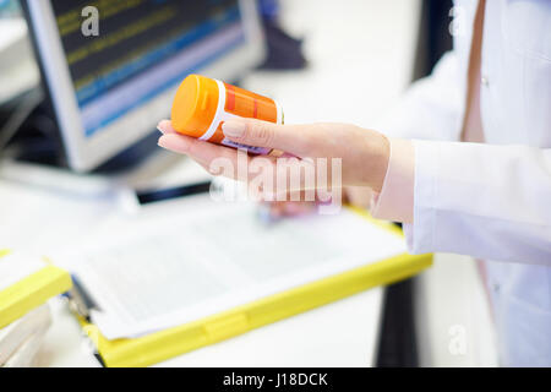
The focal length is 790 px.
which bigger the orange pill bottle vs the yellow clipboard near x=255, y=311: The yellow clipboard
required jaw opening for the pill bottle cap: 4.3 centimeters
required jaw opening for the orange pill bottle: 4.4 centimeters
